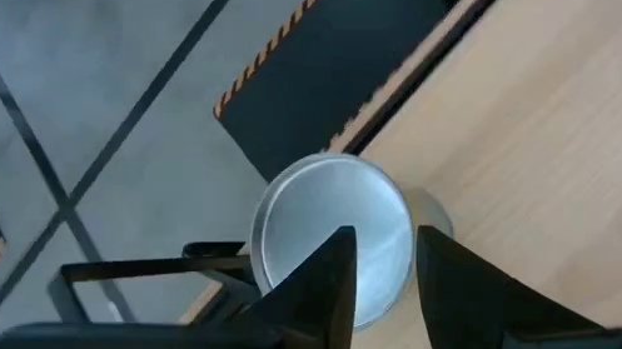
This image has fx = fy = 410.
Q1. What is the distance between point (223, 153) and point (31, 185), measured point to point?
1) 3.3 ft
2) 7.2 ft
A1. 1

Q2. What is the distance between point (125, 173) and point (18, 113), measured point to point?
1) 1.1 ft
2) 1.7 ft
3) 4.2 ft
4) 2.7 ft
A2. 4

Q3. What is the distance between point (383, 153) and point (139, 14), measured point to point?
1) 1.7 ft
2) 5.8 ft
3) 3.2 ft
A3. 2

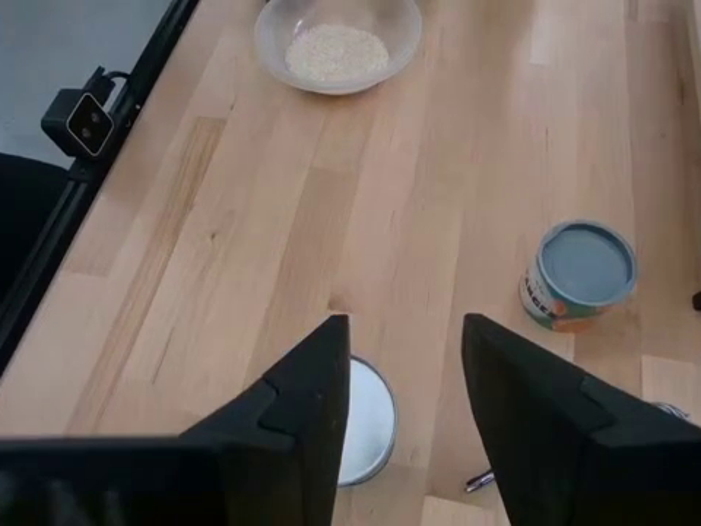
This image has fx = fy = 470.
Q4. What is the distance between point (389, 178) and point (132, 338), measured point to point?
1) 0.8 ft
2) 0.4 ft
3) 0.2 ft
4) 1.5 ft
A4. 1

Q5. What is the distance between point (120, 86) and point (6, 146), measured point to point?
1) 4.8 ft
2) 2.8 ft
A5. 1

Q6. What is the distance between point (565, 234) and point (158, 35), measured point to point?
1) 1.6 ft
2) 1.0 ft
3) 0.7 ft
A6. 1

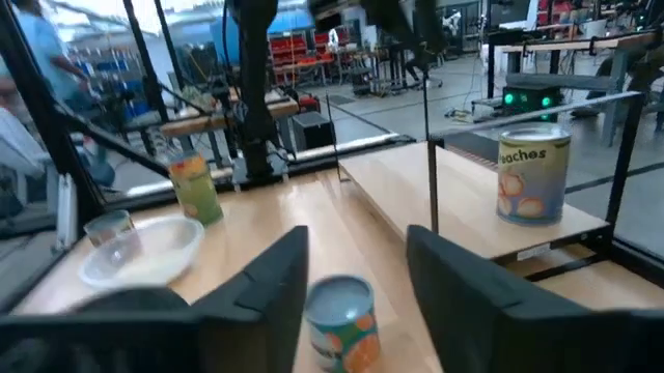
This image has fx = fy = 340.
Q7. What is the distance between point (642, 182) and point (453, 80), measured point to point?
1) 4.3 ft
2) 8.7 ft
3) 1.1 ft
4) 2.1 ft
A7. 2

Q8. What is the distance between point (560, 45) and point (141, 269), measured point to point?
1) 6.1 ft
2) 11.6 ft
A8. 2

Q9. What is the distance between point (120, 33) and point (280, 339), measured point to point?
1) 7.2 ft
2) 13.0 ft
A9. 2

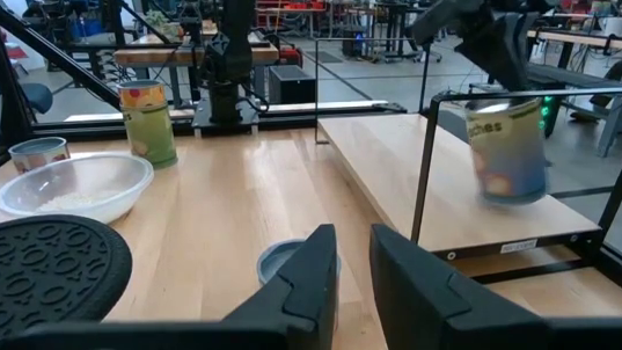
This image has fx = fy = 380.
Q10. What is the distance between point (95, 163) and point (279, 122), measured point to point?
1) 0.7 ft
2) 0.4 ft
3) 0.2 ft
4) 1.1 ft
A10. 4

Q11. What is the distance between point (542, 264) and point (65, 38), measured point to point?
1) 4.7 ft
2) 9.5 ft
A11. 2

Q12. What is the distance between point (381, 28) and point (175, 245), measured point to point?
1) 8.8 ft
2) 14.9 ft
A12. 2

